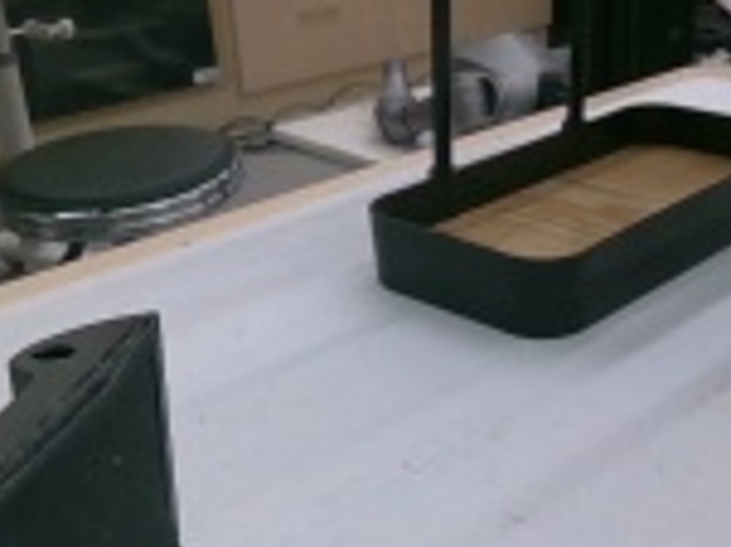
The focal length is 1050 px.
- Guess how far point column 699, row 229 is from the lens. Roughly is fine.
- 40 cm
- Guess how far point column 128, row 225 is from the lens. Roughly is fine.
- 127 cm
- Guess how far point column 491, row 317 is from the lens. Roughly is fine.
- 37 cm
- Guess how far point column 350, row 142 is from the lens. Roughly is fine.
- 274 cm
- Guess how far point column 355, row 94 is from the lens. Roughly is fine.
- 318 cm
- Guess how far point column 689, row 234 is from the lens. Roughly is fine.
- 40 cm
